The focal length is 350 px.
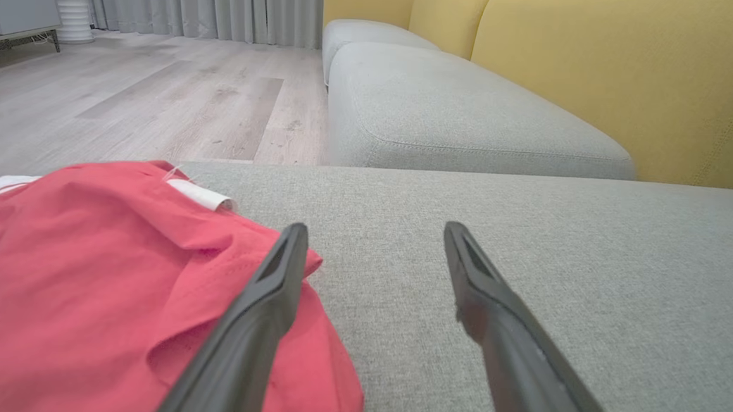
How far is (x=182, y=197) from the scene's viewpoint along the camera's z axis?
5.89 inches

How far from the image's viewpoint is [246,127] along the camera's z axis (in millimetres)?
1393

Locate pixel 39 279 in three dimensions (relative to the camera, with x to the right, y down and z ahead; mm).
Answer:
(-121, 27, 125)

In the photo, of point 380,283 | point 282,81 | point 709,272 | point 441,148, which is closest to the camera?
point 380,283

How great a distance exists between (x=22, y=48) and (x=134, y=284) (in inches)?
121.89

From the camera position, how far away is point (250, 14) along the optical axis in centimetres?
306.9

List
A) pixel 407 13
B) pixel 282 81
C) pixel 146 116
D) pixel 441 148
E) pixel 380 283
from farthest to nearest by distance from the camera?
pixel 407 13, pixel 282 81, pixel 146 116, pixel 441 148, pixel 380 283

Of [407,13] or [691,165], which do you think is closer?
[691,165]

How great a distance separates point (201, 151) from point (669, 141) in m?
1.27

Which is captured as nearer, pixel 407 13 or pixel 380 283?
pixel 380 283

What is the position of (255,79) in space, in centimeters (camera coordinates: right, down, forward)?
(-65.5, -74.6, 204.0)

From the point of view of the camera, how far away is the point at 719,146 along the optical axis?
0.57 m

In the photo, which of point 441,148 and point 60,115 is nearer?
point 441,148

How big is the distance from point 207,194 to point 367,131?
1.493 feet

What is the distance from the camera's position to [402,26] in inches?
97.93

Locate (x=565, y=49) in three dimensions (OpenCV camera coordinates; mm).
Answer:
(545, -430, 921)

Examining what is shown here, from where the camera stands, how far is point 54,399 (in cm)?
10.5

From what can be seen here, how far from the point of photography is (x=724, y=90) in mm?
546

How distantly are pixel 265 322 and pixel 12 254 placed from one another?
0.13 metres

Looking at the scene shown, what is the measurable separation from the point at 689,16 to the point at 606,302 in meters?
0.73

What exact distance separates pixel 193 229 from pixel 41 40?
324.4cm

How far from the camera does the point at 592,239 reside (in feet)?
0.89

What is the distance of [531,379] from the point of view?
0.200 ft
